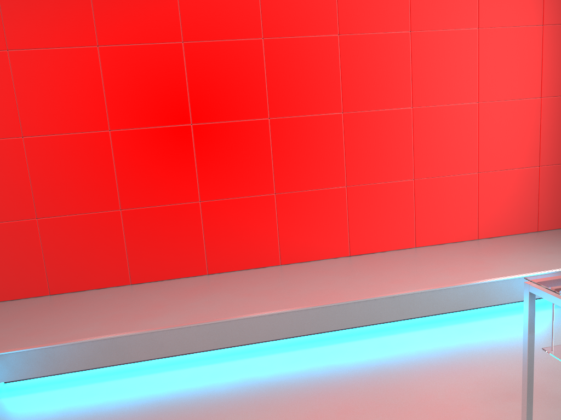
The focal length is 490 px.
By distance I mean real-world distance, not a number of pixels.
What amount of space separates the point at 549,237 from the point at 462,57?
1.45m

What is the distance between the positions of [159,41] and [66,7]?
552 mm

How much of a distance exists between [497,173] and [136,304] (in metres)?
2.66

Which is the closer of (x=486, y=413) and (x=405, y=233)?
(x=486, y=413)

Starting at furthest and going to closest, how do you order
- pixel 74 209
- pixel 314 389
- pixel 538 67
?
1. pixel 538 67
2. pixel 74 209
3. pixel 314 389

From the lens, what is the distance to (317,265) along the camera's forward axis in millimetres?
3287

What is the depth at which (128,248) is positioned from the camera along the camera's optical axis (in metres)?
3.13

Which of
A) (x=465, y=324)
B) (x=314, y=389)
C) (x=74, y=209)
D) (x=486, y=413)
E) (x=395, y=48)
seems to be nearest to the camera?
(x=486, y=413)

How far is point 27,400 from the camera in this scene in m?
2.35

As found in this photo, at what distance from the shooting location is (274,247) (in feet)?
10.9

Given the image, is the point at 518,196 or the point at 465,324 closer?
the point at 465,324

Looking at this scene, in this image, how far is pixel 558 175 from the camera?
12.0 feet

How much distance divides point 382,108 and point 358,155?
356 millimetres

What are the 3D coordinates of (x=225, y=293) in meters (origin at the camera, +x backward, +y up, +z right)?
(-2.89, -0.50, -0.32)

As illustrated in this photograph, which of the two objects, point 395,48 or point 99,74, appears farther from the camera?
point 395,48

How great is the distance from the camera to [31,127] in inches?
114

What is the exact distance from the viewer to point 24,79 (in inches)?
112

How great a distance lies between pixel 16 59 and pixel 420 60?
2529 millimetres

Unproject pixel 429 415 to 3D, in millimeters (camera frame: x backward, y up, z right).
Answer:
(-2001, -849, 612)

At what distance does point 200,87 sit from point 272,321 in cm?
151

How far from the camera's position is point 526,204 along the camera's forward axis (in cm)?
364

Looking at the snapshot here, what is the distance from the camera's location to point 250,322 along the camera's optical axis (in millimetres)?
2528

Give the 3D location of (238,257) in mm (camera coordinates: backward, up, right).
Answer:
(-3283, -324, -287)
